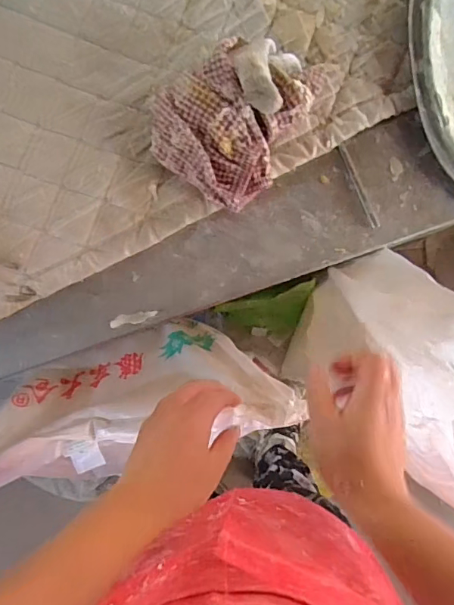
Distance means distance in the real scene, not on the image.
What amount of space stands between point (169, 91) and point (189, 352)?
14.13 inches

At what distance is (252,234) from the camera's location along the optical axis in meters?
0.433

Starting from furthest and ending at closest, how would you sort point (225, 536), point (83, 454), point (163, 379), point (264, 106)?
1. point (163, 379)
2. point (83, 454)
3. point (225, 536)
4. point (264, 106)

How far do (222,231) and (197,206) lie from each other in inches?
1.24

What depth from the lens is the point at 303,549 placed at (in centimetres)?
50.5

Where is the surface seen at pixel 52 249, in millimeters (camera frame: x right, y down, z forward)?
(-162, -49, 433)

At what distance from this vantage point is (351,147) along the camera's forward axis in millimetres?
435

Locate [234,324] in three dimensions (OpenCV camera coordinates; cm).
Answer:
(2.1, 5.9, 123.6)

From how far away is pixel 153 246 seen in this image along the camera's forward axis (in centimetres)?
43.1

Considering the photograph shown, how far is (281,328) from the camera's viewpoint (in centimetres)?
119.8

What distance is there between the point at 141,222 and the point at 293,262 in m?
0.146

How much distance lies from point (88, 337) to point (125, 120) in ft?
0.669

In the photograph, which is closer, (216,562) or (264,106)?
(264,106)

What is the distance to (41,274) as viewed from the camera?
432mm

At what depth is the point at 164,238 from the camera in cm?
43.1

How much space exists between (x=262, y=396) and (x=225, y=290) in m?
0.127

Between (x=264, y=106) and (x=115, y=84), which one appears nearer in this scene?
(x=264, y=106)

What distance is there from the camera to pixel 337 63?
1.390 feet

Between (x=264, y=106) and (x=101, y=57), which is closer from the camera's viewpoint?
(x=264, y=106)

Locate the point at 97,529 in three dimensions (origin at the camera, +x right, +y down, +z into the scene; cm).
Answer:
(-8.7, 15.3, 31.3)

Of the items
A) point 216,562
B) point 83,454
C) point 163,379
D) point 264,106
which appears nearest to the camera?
point 264,106

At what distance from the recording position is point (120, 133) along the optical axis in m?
0.428

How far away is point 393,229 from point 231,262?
0.502 feet
